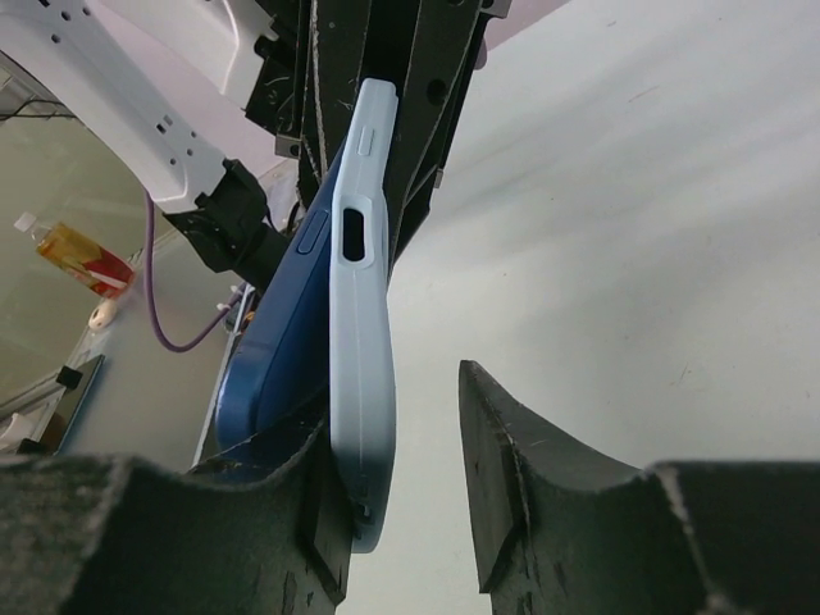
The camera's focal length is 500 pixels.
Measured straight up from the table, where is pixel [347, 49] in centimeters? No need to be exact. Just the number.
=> 22
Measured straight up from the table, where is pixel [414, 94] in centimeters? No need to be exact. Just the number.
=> 20
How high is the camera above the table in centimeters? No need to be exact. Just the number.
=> 27
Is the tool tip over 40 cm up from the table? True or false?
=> false
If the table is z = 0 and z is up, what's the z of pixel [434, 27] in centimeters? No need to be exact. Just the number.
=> 21
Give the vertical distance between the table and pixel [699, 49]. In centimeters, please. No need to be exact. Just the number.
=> 0
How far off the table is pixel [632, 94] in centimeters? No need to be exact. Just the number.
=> 0
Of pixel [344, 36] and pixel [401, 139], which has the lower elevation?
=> pixel [401, 139]
